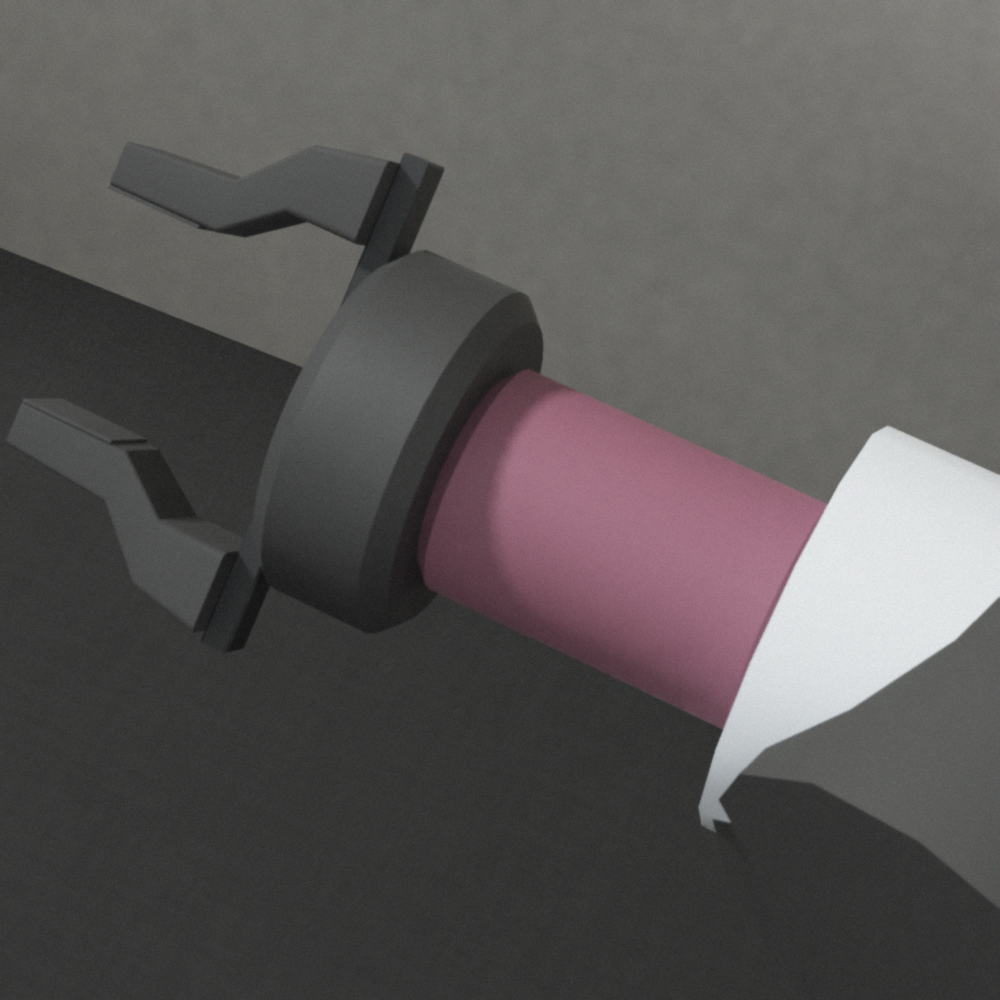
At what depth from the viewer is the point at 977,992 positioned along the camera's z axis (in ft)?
1.519

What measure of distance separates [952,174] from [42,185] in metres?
0.292

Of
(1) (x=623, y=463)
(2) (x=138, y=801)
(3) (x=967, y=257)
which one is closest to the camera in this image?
(1) (x=623, y=463)

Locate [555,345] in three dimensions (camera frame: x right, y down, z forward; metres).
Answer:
(0.014, -0.040, 0.717)

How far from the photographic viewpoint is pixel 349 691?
0.735 metres

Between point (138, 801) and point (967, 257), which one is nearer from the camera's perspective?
point (967, 257)

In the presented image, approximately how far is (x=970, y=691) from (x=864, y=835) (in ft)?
0.099

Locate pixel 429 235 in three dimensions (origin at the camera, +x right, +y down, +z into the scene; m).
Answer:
(-0.018, -0.067, 0.702)

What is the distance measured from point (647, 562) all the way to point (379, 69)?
19.9cm

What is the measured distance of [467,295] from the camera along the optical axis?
20.22 inches

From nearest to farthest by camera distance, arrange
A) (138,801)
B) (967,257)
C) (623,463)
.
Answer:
(623,463), (967,257), (138,801)

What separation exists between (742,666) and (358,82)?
224 mm

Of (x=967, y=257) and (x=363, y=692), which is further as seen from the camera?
(x=363, y=692)

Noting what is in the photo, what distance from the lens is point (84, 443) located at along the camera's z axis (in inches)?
21.30

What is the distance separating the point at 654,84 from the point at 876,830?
0.716 feet

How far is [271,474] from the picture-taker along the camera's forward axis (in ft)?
1.661

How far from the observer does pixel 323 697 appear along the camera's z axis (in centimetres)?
73.5

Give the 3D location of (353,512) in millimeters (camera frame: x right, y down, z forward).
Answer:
(-27, 2, 501)

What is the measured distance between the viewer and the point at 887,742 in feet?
1.501

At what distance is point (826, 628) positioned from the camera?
0.474m

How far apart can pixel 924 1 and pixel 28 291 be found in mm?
343

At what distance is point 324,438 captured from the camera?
1.641ft
